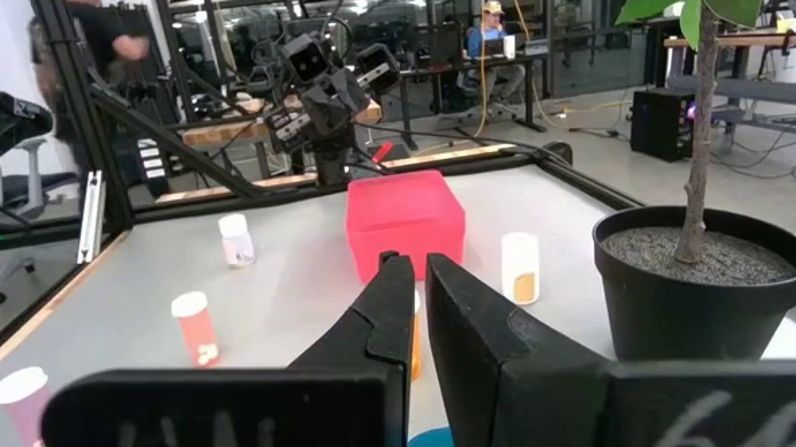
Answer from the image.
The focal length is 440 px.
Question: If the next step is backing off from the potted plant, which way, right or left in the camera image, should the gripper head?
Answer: Left

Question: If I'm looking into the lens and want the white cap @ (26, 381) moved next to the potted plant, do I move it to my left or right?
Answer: Left

